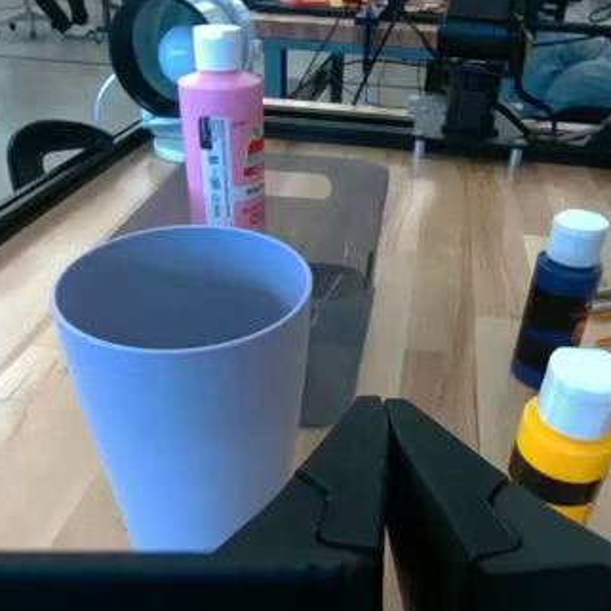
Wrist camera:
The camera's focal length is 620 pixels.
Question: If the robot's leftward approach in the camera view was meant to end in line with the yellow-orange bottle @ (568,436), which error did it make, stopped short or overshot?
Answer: overshot

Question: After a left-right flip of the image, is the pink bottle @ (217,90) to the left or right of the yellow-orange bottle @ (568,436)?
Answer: right

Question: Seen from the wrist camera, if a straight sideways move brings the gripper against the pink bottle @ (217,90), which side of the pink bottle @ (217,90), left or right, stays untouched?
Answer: left

